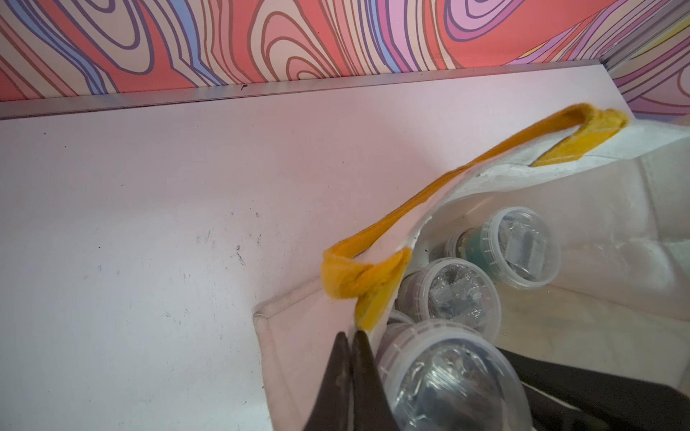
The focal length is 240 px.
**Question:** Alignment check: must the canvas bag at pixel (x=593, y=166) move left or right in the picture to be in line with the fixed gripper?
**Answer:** left

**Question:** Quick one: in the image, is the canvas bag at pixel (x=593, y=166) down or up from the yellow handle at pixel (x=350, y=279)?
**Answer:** up

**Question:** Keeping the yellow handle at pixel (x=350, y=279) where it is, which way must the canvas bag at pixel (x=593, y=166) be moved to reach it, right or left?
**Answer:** left

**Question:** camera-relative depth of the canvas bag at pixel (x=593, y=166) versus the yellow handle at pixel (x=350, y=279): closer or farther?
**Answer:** farther

